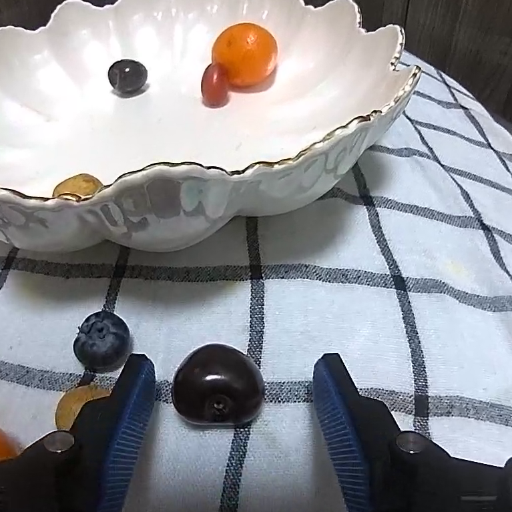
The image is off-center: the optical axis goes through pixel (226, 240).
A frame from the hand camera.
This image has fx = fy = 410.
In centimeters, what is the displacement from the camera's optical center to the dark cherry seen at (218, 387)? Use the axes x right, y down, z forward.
(-0.4, 4.0, 11.7)
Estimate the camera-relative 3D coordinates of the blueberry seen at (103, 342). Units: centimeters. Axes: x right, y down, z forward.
(-4.6, 3.1, 13.7)
